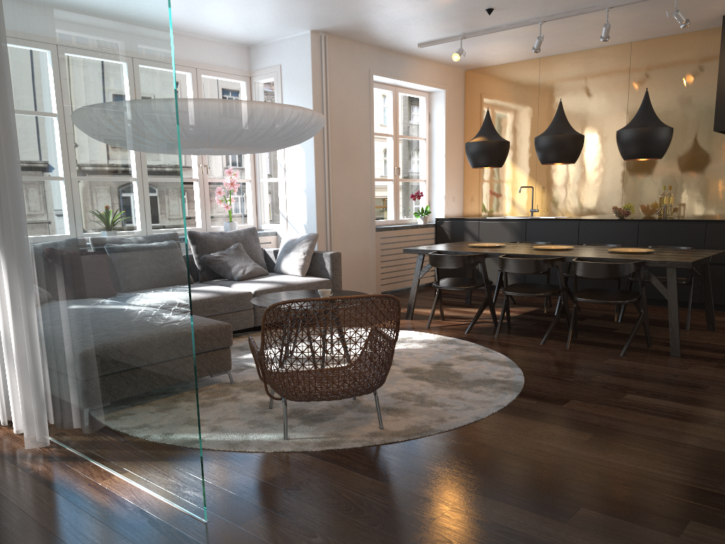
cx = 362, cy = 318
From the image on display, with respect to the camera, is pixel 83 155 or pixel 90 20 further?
pixel 83 155

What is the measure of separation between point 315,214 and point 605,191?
3454mm

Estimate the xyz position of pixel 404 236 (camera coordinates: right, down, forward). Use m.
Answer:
(0.53, -1.05, 7.93)

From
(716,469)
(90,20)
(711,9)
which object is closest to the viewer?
(90,20)

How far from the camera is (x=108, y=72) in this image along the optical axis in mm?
2238

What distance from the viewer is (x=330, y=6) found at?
5414 mm

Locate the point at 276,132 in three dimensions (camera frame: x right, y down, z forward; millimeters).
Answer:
(-473, -1023, 3441)

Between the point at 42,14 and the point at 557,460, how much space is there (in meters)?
2.83

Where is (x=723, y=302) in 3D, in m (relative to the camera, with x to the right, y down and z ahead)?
(3.50, -0.16, 6.07)

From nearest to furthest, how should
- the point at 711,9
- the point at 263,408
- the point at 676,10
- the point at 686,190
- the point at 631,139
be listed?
the point at 263,408 < the point at 631,139 < the point at 676,10 < the point at 711,9 < the point at 686,190

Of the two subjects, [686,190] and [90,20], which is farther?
[686,190]

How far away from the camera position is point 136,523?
228cm

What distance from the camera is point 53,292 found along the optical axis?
111 inches

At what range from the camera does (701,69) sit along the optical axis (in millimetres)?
6499

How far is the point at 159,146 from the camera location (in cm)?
210

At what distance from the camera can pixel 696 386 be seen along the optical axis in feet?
12.4

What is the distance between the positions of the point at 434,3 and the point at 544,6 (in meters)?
1.00

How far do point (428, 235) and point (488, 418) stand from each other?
5017mm

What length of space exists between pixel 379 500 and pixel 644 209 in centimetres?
593

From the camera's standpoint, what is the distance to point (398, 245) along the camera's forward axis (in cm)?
760

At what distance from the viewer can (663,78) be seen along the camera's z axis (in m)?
6.75

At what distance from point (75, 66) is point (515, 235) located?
5790 millimetres

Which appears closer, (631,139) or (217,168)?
(631,139)
